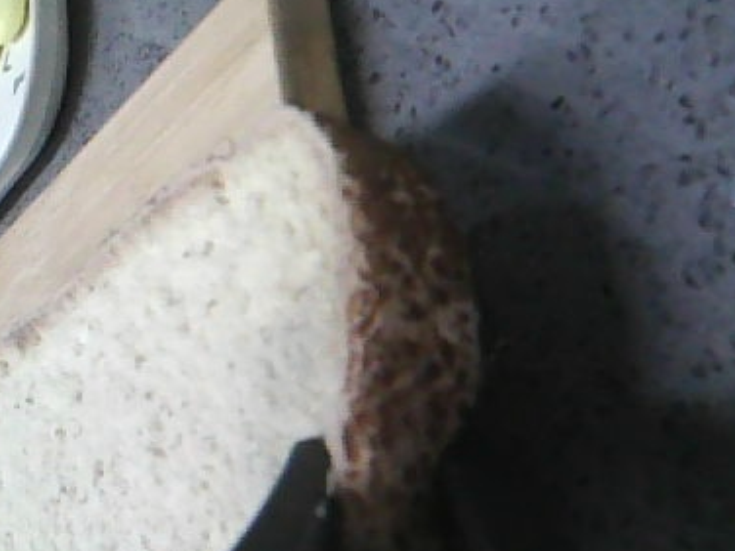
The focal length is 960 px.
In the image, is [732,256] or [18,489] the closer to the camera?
[732,256]

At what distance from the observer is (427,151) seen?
171 millimetres

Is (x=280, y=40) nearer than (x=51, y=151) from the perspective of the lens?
Yes

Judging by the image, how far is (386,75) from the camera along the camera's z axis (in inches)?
7.24

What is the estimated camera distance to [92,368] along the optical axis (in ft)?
0.590

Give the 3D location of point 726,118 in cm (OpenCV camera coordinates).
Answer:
(4.8, -2.1, 12.7)

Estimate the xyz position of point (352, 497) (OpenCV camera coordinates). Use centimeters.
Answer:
(-0.1, 2.2, 9.8)

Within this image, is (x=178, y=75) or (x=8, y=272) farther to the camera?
(x=8, y=272)

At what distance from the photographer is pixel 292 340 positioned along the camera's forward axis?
0.135 metres

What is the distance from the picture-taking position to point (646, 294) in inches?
5.17

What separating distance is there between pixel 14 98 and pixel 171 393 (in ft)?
0.697

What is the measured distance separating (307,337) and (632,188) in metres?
0.051

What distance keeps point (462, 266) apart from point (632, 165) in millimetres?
39

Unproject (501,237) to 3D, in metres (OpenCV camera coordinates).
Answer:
(0.021, -0.006, 0.153)

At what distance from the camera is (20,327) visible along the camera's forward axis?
0.208m

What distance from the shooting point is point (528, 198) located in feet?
0.493

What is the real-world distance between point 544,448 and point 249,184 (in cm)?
5.9

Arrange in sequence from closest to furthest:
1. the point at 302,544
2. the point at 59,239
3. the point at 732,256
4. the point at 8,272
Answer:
the point at 302,544
the point at 732,256
the point at 59,239
the point at 8,272

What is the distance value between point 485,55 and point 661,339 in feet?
0.202

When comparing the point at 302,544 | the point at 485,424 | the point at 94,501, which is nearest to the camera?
the point at 302,544

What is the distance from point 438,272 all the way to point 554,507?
46mm

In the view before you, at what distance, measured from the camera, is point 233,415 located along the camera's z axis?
0.472 feet

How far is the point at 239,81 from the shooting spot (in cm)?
19.3
